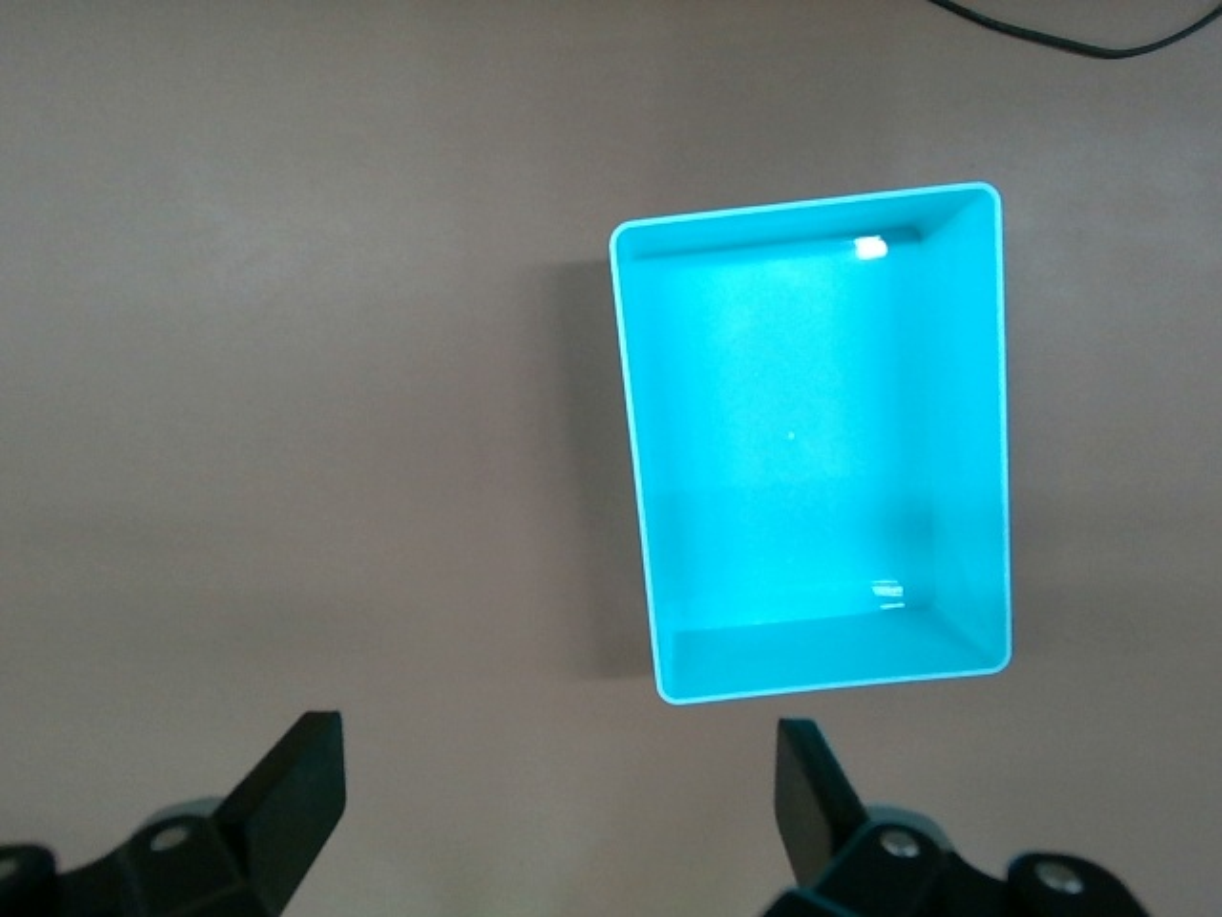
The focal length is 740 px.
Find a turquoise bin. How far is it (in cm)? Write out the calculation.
Position in the image: (812, 344)
Opposite edges: (635, 462), (1005, 425)
Size in pixels = √((1005 − 635)² + (462 − 425)²) = 372 px
Actual size ≈ 25.7 cm
Distance from the camera = focal length × actual size / size in pixels = 740 × 25.7 / 372 = 51.1 cm
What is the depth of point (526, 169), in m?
0.544
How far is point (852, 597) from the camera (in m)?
0.590
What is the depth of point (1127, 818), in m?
0.620
